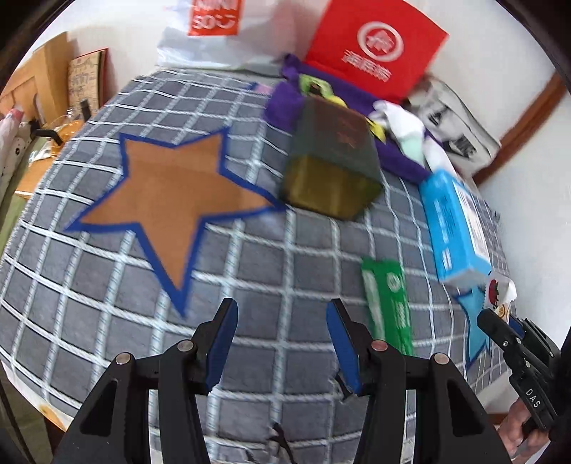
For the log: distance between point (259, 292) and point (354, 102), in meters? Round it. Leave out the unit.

0.40

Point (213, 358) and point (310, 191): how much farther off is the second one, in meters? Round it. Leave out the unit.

0.11

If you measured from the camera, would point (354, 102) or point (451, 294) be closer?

point (451, 294)

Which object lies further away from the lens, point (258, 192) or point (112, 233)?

point (258, 192)

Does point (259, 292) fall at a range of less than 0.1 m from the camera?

No

